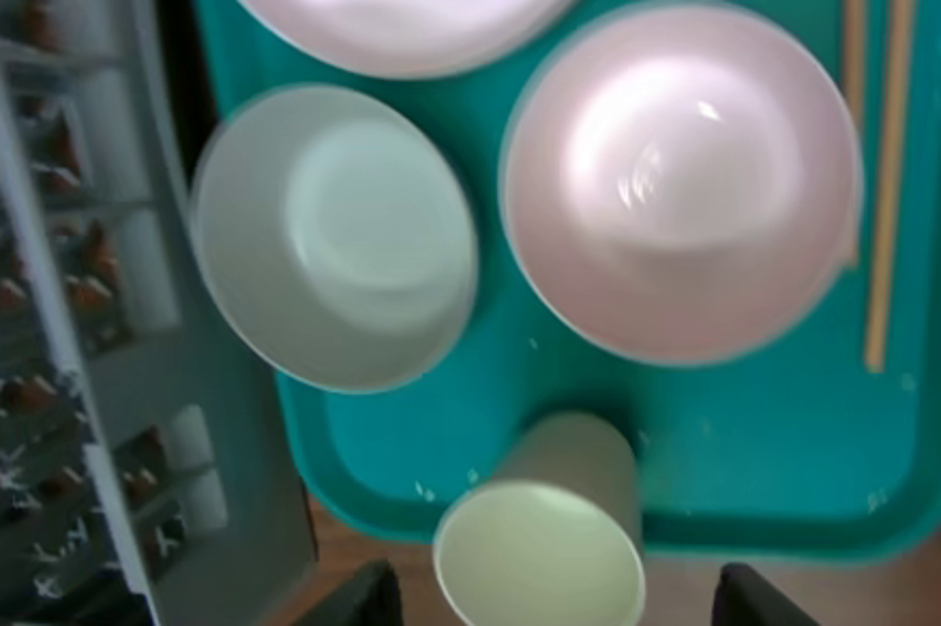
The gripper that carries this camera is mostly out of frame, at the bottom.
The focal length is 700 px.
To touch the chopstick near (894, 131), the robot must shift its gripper 0.12 m right, 0.04 m up and 0.19 m forward.
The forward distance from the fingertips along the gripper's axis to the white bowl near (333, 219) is 0.24 m.
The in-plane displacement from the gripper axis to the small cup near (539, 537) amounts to 0.01 m left and 0.10 m down.
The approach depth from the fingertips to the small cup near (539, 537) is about 0.13 m.
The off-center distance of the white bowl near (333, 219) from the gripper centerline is 0.10 m left.
